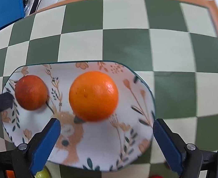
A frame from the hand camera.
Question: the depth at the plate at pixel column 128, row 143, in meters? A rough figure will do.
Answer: 0.18 meters

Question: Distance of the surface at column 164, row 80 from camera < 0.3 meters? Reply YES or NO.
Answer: YES

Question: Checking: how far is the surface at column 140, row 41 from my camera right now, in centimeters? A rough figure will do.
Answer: 20 centimeters

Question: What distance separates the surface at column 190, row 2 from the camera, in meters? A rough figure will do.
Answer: 0.19 meters

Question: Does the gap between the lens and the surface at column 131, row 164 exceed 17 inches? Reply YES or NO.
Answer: NO

